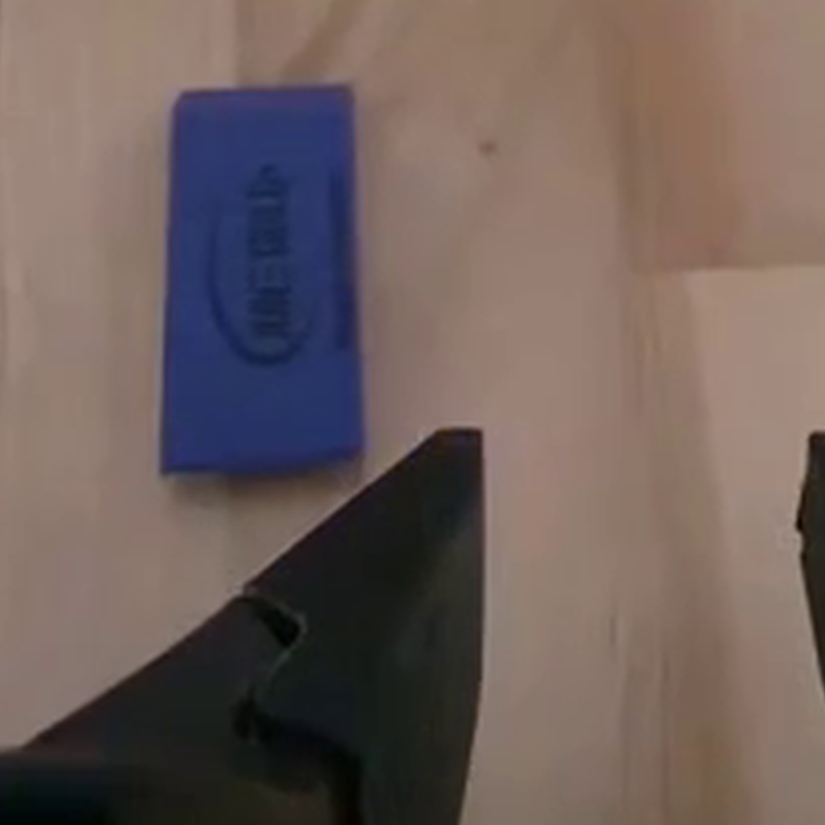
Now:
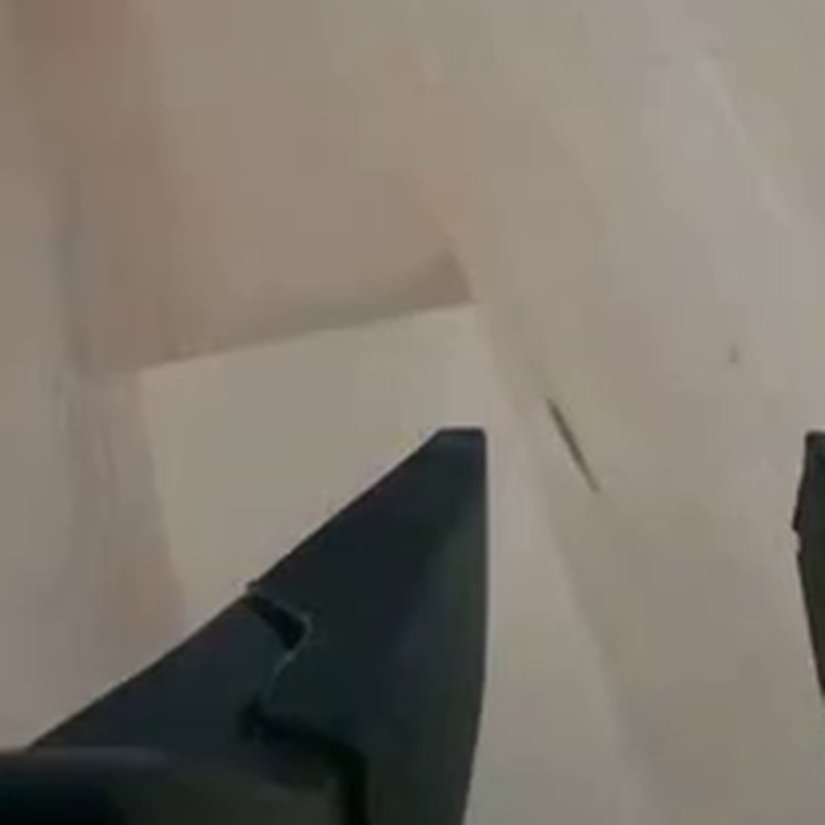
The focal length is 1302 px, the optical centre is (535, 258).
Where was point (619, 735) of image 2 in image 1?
out of view
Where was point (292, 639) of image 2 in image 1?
on the gripper
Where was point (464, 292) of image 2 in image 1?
out of view
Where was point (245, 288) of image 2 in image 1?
[785, 209]
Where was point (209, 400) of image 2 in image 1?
[749, 310]
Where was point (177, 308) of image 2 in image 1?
[722, 218]
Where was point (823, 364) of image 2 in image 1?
out of view
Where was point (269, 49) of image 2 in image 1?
out of view
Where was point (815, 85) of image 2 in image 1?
out of view
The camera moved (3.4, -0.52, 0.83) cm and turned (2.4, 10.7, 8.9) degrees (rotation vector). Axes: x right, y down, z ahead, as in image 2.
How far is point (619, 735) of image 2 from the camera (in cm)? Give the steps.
In image 1: out of view, so can't triangulate
Depth by eye ~ 13.3 cm
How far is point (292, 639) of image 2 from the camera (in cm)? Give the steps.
In image 1: it moves with the camera, so can't triangulate
Depth by eye ~ 6.9 cm
